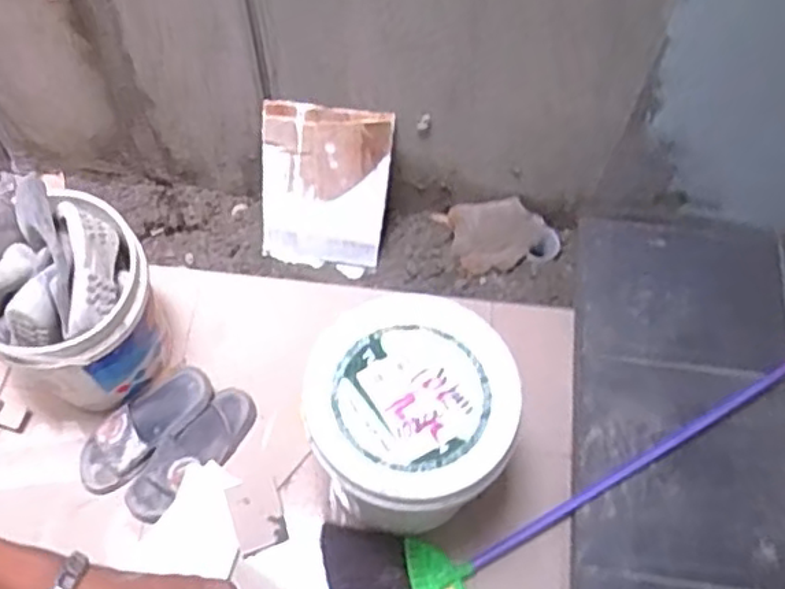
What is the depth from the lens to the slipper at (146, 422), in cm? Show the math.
Edge pixels: (81, 483), (200, 370)
Physical size across the view: about 30.7 cm
Size in pixels = sqrt((200 - 81)^2 + (483 - 370)^2) = 164 px
Focal length: about 770 px
Depth = focal length * physical size / size in pixels = 770 * 30.7 / 164 = 144.1 cm
